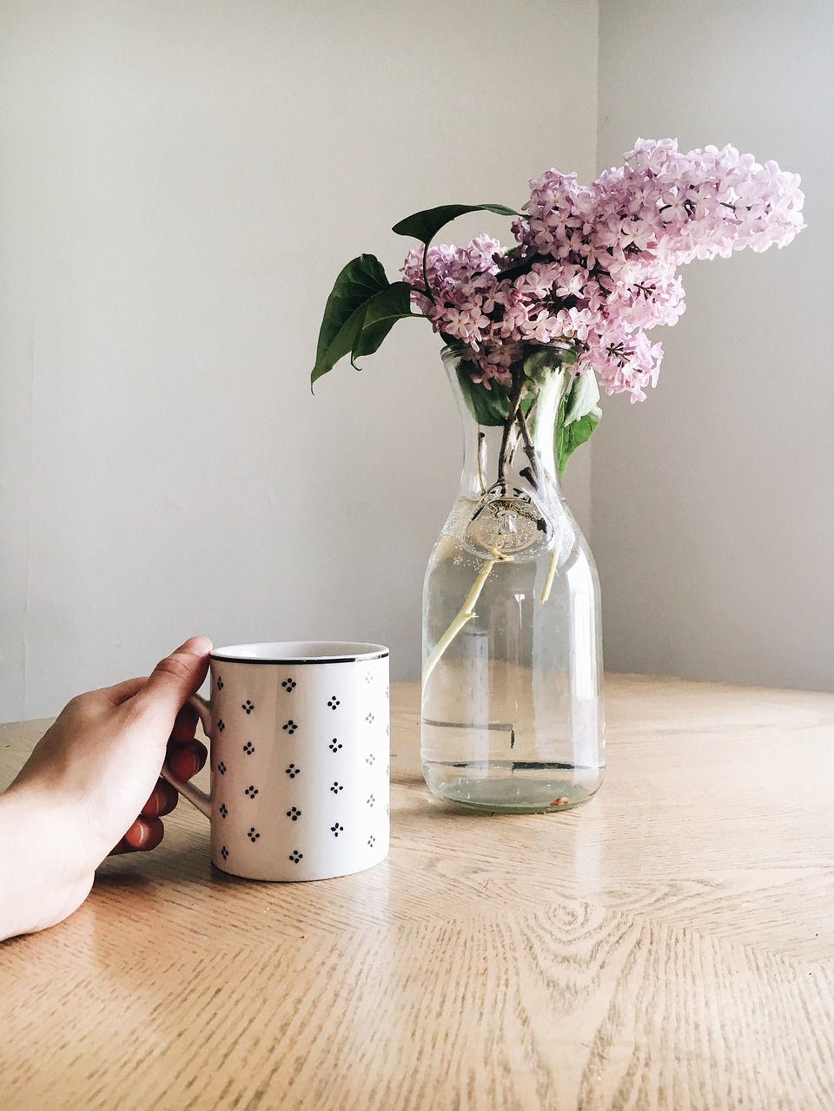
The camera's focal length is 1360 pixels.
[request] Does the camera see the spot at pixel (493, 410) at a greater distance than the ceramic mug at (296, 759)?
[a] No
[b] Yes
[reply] [b] Yes
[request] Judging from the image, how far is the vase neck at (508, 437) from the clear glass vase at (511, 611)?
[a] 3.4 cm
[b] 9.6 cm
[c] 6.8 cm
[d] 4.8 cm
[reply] [b] 9.6 cm
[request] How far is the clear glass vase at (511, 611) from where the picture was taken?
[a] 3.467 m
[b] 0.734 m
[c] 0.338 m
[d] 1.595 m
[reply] [b] 0.734 m
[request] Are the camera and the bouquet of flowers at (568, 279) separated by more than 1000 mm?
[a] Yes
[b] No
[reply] [b] No
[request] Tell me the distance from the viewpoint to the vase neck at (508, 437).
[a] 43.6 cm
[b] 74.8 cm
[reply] [b] 74.8 cm
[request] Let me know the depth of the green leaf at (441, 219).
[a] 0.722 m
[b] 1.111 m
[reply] [a] 0.722 m
